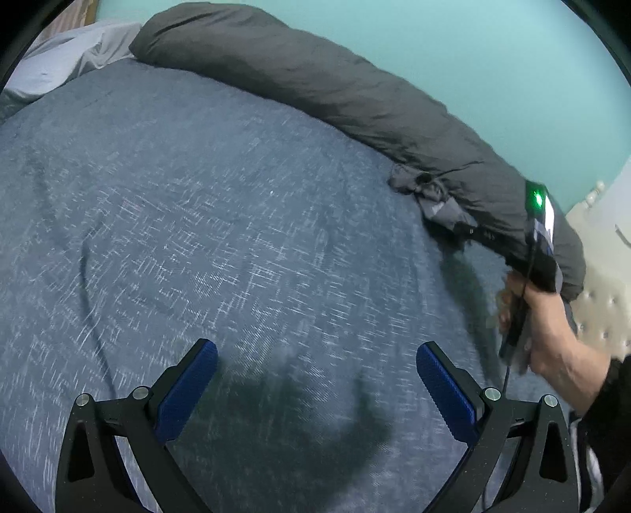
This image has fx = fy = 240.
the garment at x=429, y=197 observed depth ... 40.1 cm.
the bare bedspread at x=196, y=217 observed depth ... 19.6 cm.
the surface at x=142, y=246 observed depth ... 15.7 cm.
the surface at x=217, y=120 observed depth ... 29.9 cm.
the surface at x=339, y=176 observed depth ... 33.5 cm.
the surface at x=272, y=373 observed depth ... 15.4 cm.
